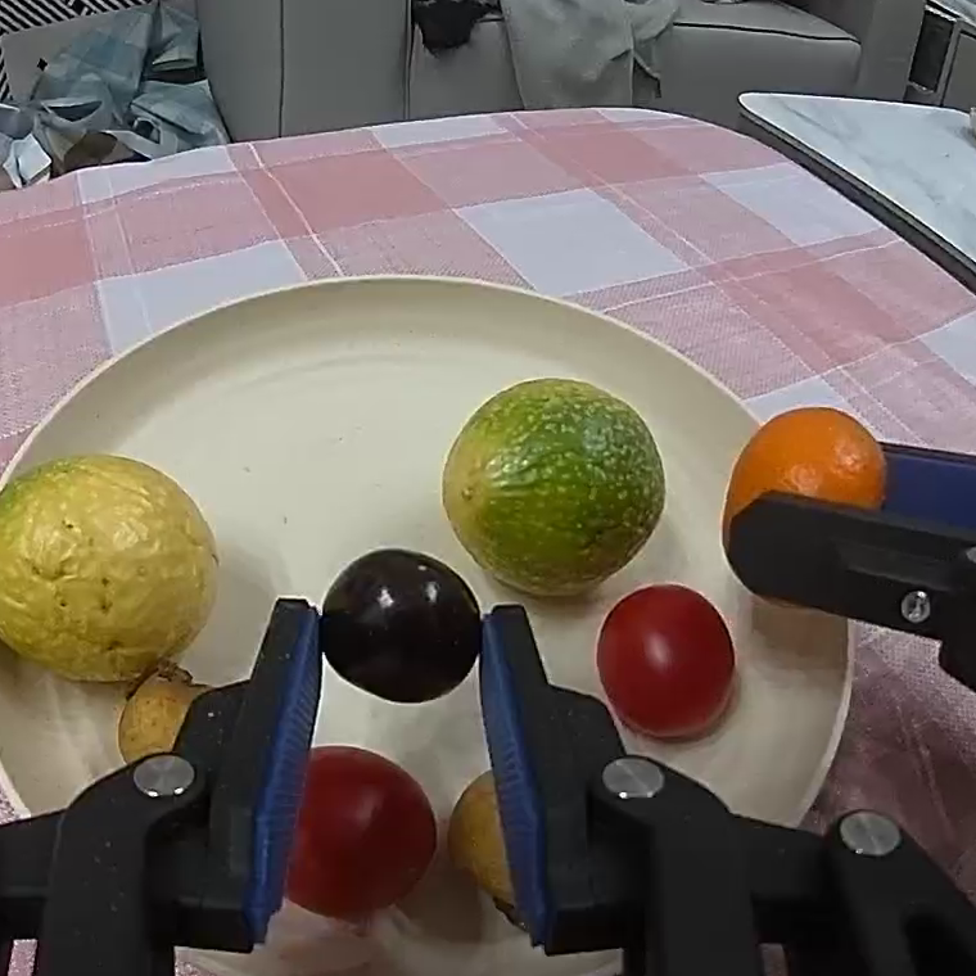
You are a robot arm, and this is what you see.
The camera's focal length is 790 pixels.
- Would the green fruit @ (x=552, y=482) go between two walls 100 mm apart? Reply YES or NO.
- YES
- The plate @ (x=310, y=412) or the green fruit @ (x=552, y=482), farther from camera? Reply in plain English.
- Looking at the plate @ (x=310, y=412) and the green fruit @ (x=552, y=482), the one further back is the plate.
